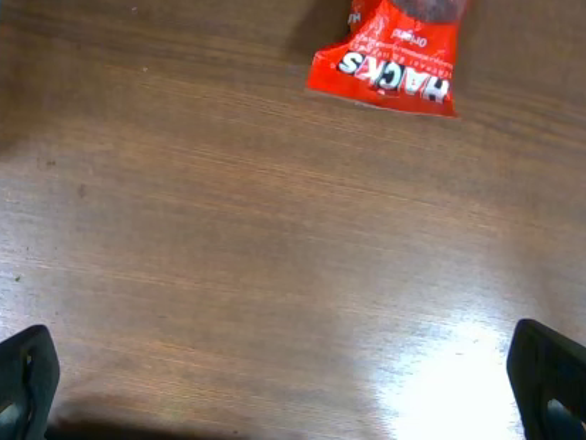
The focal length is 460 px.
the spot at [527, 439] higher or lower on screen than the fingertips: lower
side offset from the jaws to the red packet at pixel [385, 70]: 7.3cm right
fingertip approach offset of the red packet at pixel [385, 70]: 27.5cm
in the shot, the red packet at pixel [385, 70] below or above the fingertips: above
